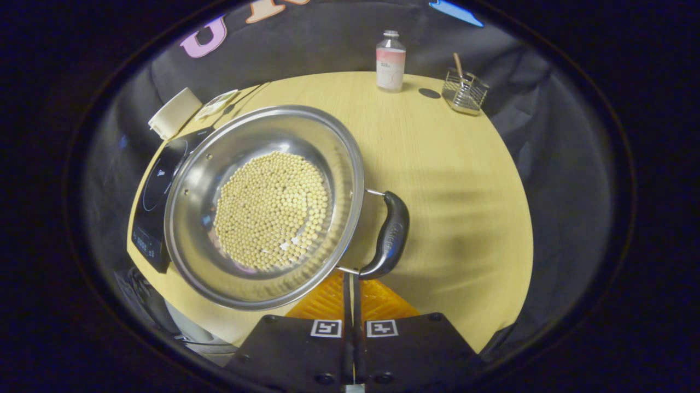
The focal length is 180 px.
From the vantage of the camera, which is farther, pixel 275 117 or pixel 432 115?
pixel 432 115

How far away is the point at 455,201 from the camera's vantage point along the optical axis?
211 millimetres

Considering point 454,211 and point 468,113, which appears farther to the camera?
point 468,113

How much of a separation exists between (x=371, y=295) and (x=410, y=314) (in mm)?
32

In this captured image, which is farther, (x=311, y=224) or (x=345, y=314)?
(x=311, y=224)

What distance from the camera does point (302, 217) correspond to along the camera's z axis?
20.7 centimetres

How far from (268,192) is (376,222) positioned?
15.3cm

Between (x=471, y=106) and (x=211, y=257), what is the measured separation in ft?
1.858

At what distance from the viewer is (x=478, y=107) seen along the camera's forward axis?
0.258 m

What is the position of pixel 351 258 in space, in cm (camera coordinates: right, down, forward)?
(0.1, 7.5, 19.2)

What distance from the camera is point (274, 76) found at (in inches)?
16.03

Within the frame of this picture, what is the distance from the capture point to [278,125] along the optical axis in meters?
0.217

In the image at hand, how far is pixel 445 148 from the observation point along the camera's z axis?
0.250 meters

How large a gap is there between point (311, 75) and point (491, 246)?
670 mm

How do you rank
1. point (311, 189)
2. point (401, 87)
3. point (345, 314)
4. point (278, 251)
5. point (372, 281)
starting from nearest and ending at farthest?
point (345, 314) → point (372, 281) → point (278, 251) → point (311, 189) → point (401, 87)

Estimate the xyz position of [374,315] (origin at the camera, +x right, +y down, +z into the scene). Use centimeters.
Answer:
(1.3, 7.1, 7.5)

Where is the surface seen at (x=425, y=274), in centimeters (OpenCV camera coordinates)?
(8.7, 9.8, 17.5)

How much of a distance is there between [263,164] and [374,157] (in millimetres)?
171

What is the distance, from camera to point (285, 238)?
19.8 cm

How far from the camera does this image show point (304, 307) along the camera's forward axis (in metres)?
0.081

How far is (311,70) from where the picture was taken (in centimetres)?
40.1

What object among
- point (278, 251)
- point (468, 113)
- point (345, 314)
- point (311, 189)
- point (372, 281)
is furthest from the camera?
point (468, 113)

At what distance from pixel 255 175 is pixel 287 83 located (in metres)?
0.416
